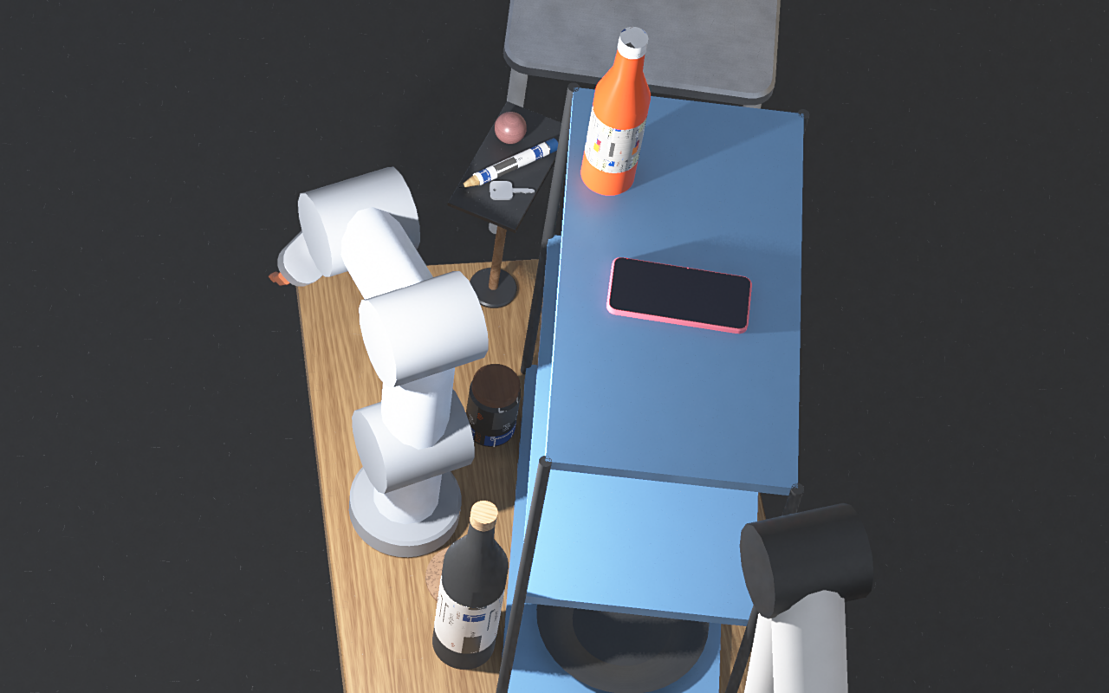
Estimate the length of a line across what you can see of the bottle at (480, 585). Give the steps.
Actual size ≈ 7.4 cm
Endpoints: (441, 579), (504, 590)
Size in pixels = √((504 - 441)² + (590 - 579)²) = 64 px
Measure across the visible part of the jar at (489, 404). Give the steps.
Actual size ≈ 6.1 cm
Endpoints: (468, 401), (517, 408)
Size in pixels = √((517 - 468)² + (408 - 401)²) = 49 px
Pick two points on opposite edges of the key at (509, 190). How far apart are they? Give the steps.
Actual size ≈ 5.4 cm
Endpoints: (490, 190), (534, 190)
Size in pixels = 534 - 490 = 44 px
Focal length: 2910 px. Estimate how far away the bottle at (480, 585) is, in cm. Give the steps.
Depth = focal length · actual size / size in pixels = 2910 · 7.4 / 64 = 336.5 cm
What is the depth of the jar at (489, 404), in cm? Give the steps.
Depth = focal length · actual size / size in pixels = 2910 · 6.1 / 49 = 362.3 cm
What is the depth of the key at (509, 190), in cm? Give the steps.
Depth = focal length · actual size / size in pixels = 2910 · 5.4 / 44 = 357.1 cm
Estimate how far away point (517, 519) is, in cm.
360.8
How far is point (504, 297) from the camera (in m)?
3.808
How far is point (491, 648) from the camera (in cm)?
349.1
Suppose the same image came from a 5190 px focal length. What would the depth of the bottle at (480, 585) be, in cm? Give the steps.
Depth = focal length · actual size / size in pixels = 5190 · 7.4 / 64 = 600.1 cm
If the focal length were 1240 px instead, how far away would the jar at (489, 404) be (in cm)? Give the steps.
Depth = focal length · actual size / size in pixels = 1240 · 6.1 / 49 = 154.4 cm
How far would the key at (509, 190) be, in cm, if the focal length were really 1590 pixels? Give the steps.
Depth = focal length · actual size / size in pixels = 1590 · 5.4 / 44 = 195.1 cm
